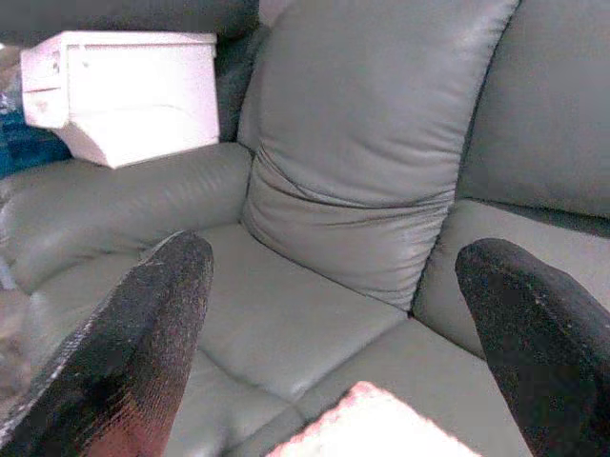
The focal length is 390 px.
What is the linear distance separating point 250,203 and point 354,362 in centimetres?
51.1

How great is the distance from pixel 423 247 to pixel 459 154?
0.591ft

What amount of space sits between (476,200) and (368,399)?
1.308 feet

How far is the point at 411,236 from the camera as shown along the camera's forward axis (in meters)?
0.740

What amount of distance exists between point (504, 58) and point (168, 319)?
2.257 ft

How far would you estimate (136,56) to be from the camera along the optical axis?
916 mm

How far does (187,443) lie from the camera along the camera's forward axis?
0.495 m

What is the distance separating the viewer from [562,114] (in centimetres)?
53.9

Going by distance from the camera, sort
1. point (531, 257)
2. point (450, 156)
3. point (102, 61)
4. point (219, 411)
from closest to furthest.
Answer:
point (531, 257) < point (219, 411) < point (450, 156) < point (102, 61)

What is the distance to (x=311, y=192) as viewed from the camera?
823 mm

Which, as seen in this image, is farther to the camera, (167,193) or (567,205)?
(167,193)

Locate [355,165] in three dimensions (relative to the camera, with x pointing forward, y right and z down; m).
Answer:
(0.748, 0.097, -0.116)

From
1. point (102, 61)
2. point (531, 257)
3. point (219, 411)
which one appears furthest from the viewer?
point (102, 61)

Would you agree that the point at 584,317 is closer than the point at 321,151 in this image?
Yes

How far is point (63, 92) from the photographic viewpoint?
2.771 feet

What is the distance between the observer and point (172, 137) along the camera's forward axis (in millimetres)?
1046

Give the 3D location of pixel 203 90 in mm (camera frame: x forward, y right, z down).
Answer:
(1077, -283, -374)

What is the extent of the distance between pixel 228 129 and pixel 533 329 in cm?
118.6

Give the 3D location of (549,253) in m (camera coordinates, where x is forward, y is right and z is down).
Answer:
(0.576, 0.362, 0.042)

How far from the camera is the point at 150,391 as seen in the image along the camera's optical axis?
6.4 centimetres

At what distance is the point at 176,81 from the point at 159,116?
0.337 ft

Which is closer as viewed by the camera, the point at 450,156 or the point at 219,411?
the point at 219,411

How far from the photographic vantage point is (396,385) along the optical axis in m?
0.574
